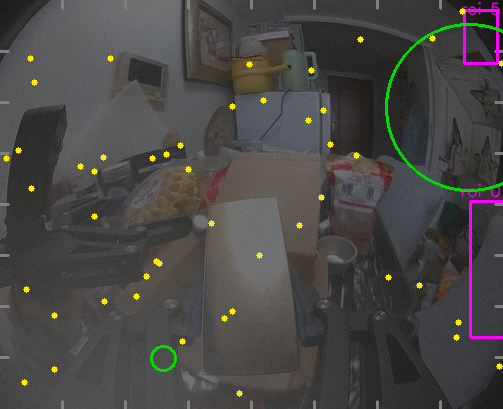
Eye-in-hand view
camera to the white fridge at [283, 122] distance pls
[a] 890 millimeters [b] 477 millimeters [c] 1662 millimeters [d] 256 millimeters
a
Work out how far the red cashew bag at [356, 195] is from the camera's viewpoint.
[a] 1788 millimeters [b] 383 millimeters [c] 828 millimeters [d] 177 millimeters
b
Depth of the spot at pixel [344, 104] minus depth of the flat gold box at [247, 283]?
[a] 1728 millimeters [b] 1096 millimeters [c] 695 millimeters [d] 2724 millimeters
d
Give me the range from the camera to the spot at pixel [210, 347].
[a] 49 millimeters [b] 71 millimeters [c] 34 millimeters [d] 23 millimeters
b
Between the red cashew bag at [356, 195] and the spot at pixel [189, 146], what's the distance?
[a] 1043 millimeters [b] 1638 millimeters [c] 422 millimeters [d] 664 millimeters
d
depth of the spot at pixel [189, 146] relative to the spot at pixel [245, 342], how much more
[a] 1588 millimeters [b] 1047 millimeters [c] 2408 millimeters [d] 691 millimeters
d
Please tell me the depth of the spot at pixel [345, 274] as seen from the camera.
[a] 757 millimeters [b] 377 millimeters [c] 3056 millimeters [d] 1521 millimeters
b
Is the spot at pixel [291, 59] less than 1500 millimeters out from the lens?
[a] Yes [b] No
a
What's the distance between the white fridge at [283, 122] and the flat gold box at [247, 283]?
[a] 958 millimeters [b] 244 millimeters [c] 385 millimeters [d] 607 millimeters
a
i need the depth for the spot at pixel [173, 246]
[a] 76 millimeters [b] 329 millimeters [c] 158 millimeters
b
